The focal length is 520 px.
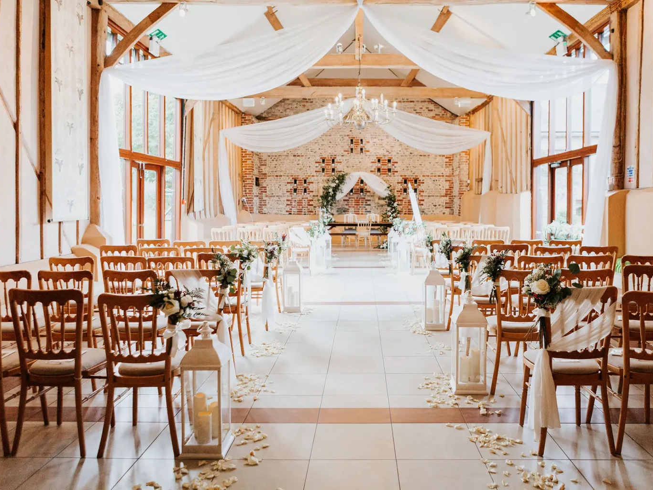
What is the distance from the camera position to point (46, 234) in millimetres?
6086

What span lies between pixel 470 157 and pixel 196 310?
1277 centimetres

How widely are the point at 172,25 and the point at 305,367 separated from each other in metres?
6.69

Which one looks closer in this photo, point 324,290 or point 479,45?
point 479,45

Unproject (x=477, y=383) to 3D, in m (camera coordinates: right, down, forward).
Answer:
(1.08, 0.98, 3.71)

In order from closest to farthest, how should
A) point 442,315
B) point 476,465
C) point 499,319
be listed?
point 476,465, point 499,319, point 442,315

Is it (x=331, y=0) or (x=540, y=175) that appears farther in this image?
(x=540, y=175)

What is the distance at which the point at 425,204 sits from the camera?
16409 millimetres

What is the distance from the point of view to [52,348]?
3.19 meters

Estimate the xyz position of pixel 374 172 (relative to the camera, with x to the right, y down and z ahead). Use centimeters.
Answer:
(152, -228, 1640)

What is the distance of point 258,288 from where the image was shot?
578 centimetres

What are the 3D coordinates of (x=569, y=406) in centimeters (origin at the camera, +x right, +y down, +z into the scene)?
(163, 108, 348)

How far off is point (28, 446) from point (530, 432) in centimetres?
289

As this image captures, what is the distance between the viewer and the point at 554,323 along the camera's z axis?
2953mm

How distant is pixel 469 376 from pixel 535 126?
324 inches

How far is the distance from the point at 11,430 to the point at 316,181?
45.2ft

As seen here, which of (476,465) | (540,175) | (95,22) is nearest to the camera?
(476,465)

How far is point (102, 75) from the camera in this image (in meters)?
6.33

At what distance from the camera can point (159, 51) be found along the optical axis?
945 centimetres

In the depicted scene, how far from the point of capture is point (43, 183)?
19.6 ft

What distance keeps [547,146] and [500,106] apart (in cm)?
268

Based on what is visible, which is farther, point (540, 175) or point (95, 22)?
point (540, 175)

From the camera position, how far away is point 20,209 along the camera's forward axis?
18.2 ft
